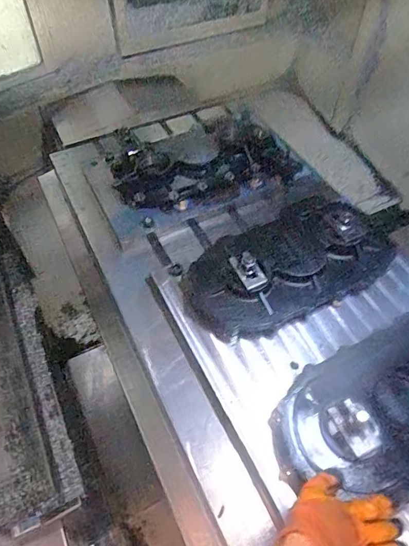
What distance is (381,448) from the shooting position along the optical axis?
1.898ft

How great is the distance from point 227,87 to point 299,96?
33.6 cm

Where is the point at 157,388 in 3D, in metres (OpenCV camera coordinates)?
(-0.080, 0.198, 0.708)

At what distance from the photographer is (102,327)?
134.5 cm

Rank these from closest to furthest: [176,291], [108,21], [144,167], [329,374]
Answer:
[329,374] < [176,291] < [144,167] < [108,21]

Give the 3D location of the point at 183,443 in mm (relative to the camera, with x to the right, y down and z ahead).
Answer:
(-34, 272, 660)

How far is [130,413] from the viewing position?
1043 mm

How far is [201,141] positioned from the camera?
3.152 feet

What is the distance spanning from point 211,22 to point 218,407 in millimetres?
1481

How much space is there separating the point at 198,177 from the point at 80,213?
28.0 centimetres

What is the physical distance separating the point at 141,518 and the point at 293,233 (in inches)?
26.57

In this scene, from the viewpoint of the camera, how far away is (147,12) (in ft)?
4.544

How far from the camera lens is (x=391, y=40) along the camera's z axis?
1.563 meters

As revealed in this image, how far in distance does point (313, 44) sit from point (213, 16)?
1.454ft

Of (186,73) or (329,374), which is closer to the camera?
(329,374)

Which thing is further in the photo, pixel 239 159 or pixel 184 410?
pixel 239 159

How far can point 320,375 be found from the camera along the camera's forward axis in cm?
63.9

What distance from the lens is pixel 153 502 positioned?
2.928ft

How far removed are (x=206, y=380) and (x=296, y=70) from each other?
1575 mm

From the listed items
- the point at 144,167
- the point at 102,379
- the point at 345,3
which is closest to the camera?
the point at 144,167

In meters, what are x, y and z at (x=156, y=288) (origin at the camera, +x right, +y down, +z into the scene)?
(-0.094, 0.030, 0.804)

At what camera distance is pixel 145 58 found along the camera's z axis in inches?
59.99

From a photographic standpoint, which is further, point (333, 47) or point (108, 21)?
point (333, 47)
